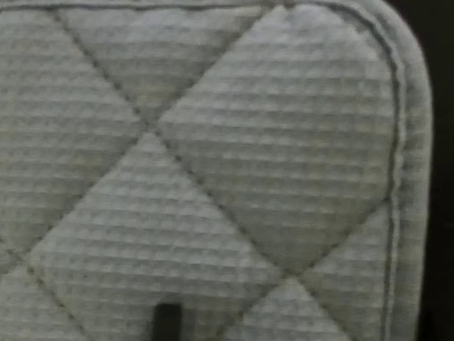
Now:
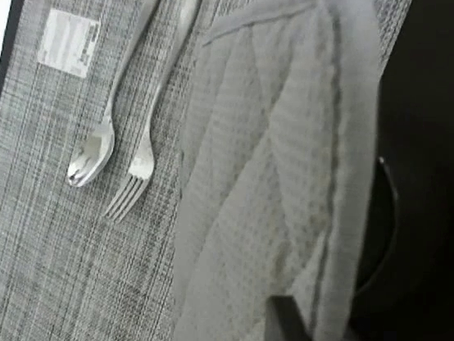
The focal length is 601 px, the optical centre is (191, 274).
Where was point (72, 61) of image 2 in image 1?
out of view
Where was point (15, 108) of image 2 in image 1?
out of view
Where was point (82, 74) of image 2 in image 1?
out of view
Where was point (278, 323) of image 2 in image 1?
on the gripper
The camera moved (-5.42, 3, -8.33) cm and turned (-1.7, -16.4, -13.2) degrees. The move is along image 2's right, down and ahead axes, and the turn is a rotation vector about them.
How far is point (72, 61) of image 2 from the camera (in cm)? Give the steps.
Same point in image 1: out of view, so can't triangulate
Depth ≈ 49.8 cm
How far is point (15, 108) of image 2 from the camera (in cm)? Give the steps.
Same point in image 1: out of view, so can't triangulate
Depth ≈ 54.0 cm
